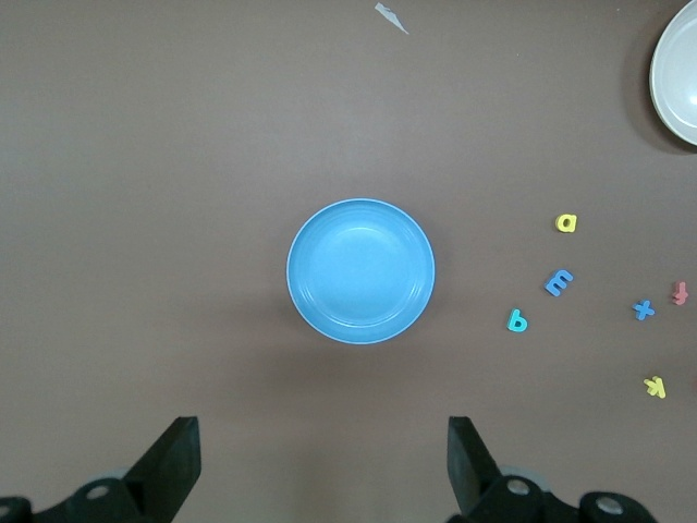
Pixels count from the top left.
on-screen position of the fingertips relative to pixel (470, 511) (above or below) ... above
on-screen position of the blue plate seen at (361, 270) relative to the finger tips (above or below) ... above
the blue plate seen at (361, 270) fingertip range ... 0.422 m
